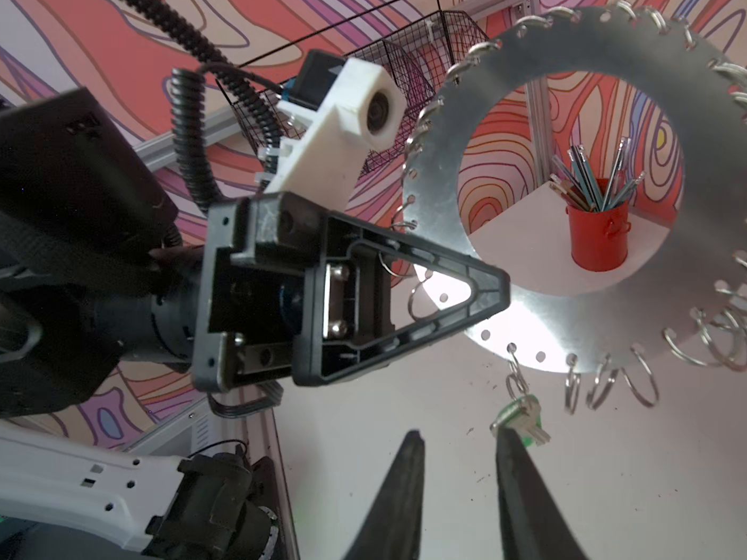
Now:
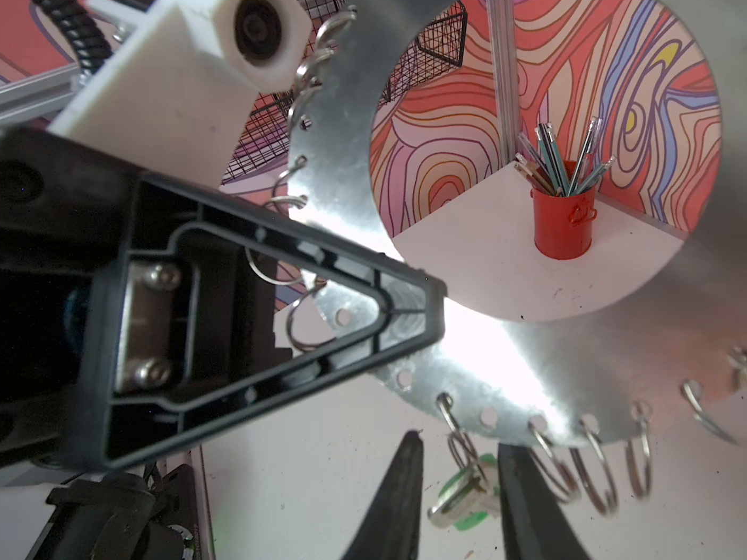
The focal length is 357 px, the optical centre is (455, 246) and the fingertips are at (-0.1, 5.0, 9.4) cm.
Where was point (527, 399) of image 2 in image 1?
[564, 344]
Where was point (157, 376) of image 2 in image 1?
[342, 330]
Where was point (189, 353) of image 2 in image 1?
[356, 318]
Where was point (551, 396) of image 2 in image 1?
[580, 342]
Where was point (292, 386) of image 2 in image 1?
[418, 338]
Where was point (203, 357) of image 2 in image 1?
[362, 322]
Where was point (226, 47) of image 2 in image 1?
[362, 128]
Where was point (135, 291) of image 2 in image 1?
[330, 281]
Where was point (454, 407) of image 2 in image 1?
[517, 352]
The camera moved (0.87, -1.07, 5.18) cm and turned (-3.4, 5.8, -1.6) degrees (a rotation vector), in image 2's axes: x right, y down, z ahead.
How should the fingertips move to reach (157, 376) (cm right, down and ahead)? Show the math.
In image 1: (342, 330)
Lens distortion: small
Corrected for the turn = (342, 330) rotated by (3.4, -5.8, 1.6) degrees = (300, 307)
Parallax in x = 300 − 157 = 143 px
Pixels from centre = 300 − 455 = -155 px
Depth = (focal length × move right − pixels from centre × move ahead) / parallax = (357 × 0.87 − (-155) × 5.18) / 143 = (310.59 − (-802.9)) / 143 = 1113.49 / 143 = 7.8 cm
Right of the camera = (x − centre x) × depth / focal length = (157 − 455) × 7.8 / 357 = -6.5 cm
Down from the camera = (y − centre y) × depth / focal length = (376 − 246) × 7.8 / 357 = 2.8 cm
Offset = (right, down, depth) − fingertips = (-6.5, 2.8, 7.8) − (-0.1, 5.0, 9.4) = (-6.4, -2.2, -1.6) cm
Would the fingertips close on that exact spot? no
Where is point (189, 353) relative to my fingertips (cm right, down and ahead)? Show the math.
In image 1: (356, 318)
Lens distortion: small
Corrected for the turn = (356, 318) rotated by (3.4, -5.8, 1.6) degrees = (315, 295)
Parallax in x = 315 − 189 = 126 px
Pixels from centre = 315 − 455 = -140 px
Depth = (focal length × move right − pixels from centre × move ahead) / parallax = (357 × 0.87 − (-140) × 5.18) / 126 = (310.59 − (-725.2)) / 126 = 1035.79 / 126 = 8.2 cm
Right of the camera ≈ -6.1 cm
Down from the camera ≈ 2.3 cm
Offset = (right, down, depth) − fingertips = (-6.1, 2.3, 8.2) − (-0.1, 5.0, 9.4) = (-6.0, -2.7, -1.2) cm
Would the fingertips close on that exact spot? no
